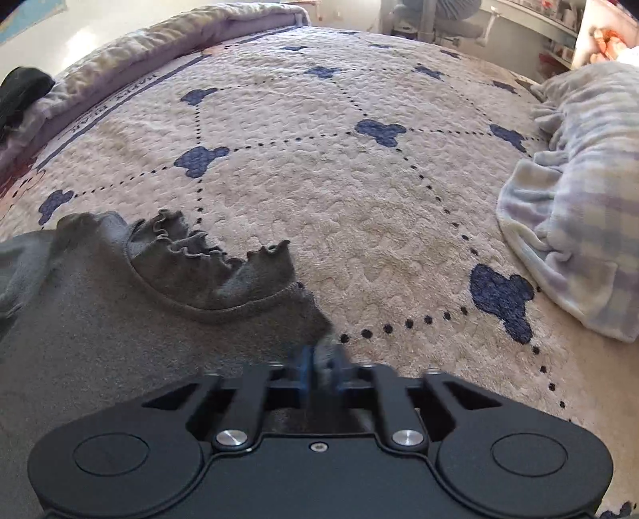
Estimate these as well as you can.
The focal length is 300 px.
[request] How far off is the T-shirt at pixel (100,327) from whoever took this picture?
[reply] The depth is 16.6 centimetres.
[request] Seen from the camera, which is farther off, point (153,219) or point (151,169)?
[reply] Point (151,169) is further away.
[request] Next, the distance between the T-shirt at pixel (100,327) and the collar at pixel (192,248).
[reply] Roughly 9.0 centimetres in a straight line.
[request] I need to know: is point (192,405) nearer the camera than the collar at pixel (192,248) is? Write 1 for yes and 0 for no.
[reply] 1
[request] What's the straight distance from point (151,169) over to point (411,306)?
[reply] Around 30.5 centimetres.
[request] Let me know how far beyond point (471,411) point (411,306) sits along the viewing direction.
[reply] Looks like 12.5 centimetres.
